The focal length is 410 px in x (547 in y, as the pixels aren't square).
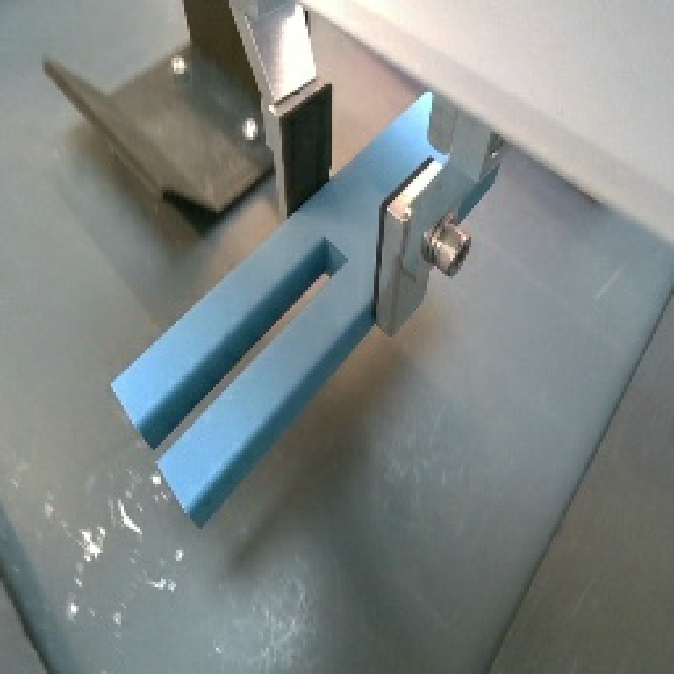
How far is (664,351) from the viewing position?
194 mm

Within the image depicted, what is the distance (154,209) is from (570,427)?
24.1 centimetres

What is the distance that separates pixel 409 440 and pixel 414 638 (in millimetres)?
60

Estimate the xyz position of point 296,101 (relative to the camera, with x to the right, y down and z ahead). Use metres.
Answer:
(-0.011, -0.061, 0.141)

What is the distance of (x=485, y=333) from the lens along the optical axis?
0.698 feet

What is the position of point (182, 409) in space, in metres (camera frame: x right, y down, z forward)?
(-0.048, 0.018, 0.133)

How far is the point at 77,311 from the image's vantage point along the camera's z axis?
0.213 m

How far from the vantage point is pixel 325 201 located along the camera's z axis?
16.0 centimetres

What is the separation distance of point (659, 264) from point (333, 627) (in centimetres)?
23.5

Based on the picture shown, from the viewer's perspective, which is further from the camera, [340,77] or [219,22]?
[340,77]

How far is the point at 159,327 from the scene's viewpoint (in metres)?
0.210

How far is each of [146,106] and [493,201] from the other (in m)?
0.230

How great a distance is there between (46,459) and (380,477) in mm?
149

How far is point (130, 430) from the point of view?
0.615ft

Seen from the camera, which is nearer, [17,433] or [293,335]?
[293,335]

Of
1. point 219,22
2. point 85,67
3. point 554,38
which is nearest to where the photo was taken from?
point 554,38

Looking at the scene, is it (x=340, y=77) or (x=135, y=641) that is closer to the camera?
(x=135, y=641)

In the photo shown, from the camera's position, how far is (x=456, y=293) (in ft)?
0.732

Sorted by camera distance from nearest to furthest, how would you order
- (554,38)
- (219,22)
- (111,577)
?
(554,38), (111,577), (219,22)

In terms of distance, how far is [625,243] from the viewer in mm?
241

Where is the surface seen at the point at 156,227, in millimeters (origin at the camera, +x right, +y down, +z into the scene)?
(-100, -48, 238)

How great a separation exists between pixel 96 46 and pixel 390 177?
27.9cm

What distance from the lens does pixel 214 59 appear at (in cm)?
29.2
